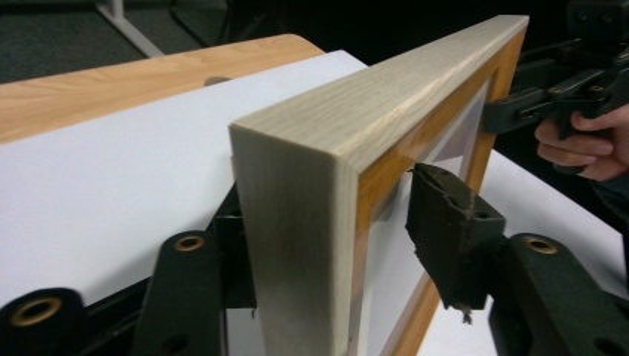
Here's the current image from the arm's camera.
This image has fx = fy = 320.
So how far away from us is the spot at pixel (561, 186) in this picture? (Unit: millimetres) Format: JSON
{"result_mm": 526}
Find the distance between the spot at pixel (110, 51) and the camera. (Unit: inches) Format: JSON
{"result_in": 54}
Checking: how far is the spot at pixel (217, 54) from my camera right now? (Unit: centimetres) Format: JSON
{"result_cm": 46}
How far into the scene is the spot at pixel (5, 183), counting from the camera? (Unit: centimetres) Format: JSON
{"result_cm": 21}
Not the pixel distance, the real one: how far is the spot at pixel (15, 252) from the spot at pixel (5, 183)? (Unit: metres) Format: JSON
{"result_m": 0.06}
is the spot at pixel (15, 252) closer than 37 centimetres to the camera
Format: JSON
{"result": true}
